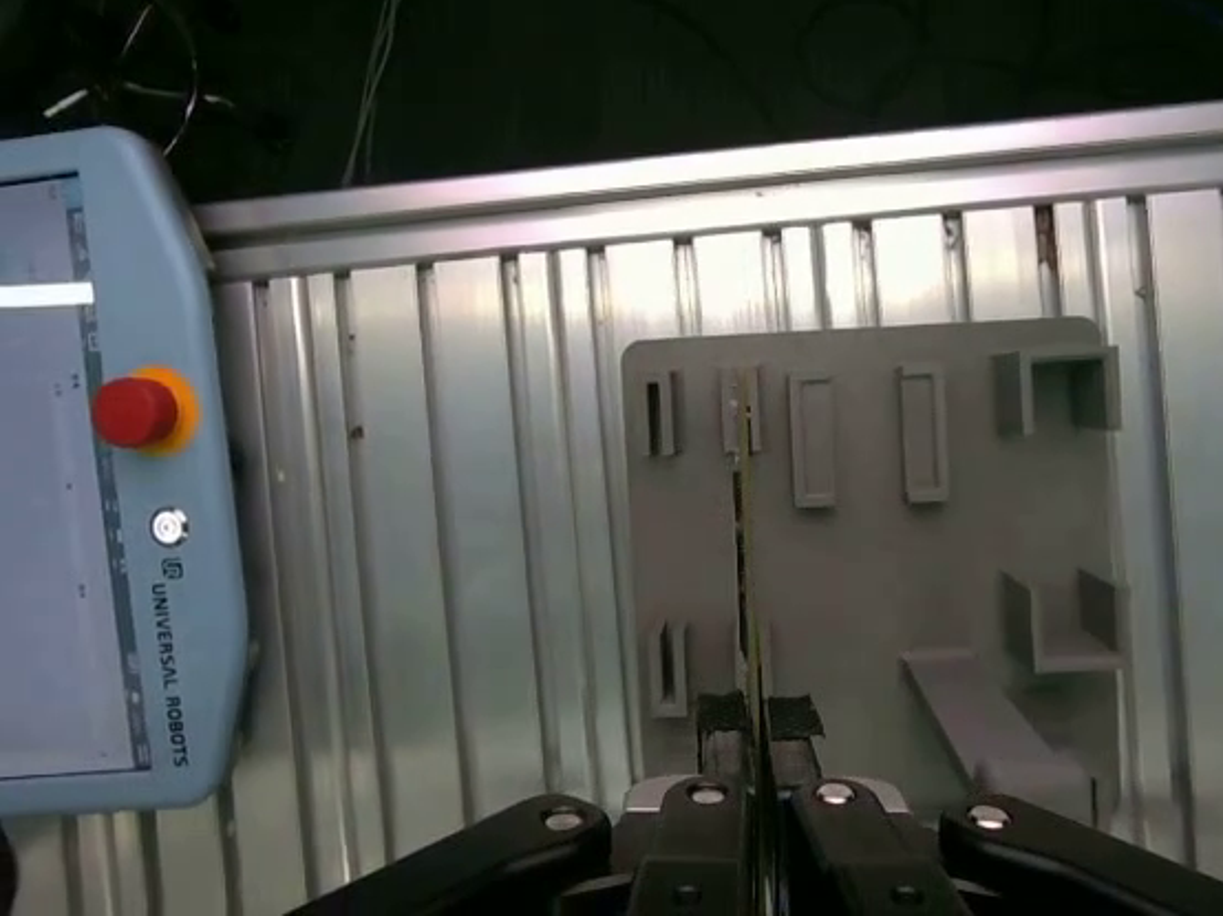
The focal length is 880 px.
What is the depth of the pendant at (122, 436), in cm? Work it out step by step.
Real size ≈ 29.1 cm
Opposite edges: (122, 131), (122, 808)
Size in pixels = 808 − 131 = 677 px
Distance from the camera = focal length × real size ÷ size in pixels = 880 × 29.1 ÷ 677 = 37.8 cm
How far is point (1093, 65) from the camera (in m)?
1.185
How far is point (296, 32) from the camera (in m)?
1.262
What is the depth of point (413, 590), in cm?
40.4
